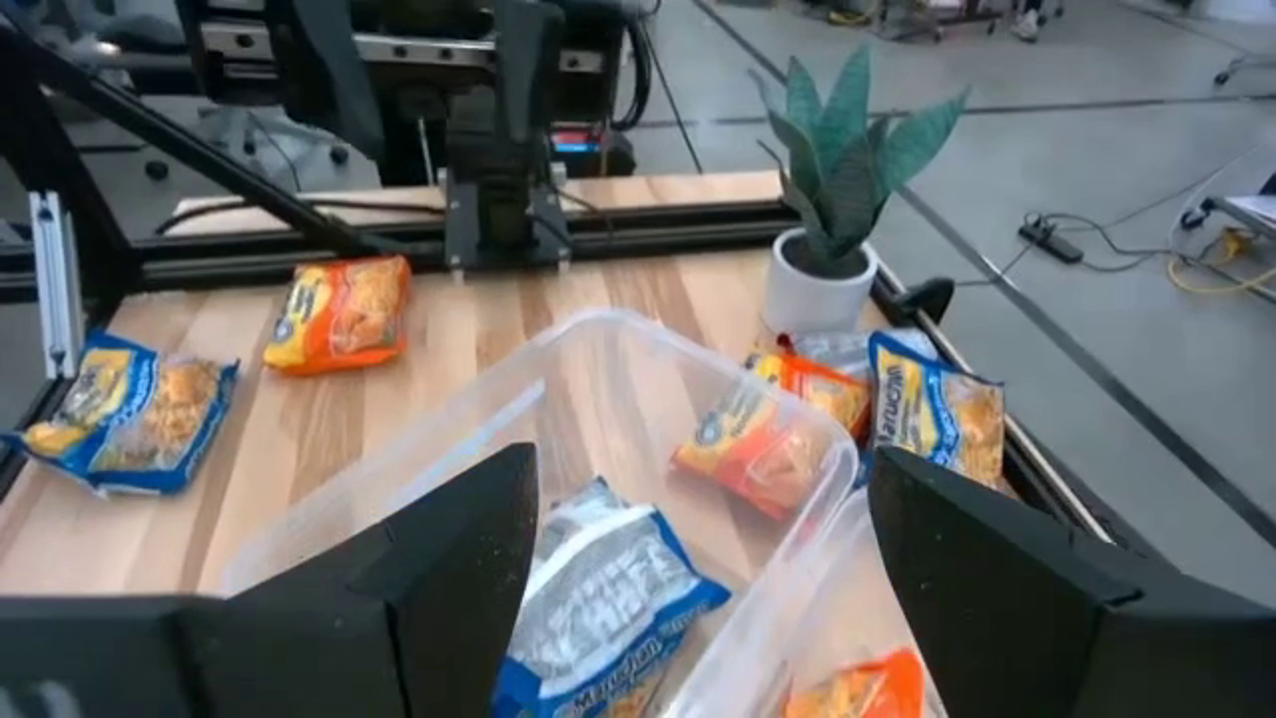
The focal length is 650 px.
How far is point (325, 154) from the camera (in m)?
2.54
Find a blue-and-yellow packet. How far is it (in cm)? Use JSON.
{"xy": [130, 429], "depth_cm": 45.8}
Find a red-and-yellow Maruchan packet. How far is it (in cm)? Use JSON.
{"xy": [339, 328], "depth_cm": 54.3}
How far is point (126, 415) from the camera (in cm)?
46.4
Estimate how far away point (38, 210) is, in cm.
53.3
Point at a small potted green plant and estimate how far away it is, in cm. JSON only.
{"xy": [858, 158], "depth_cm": 49.0}
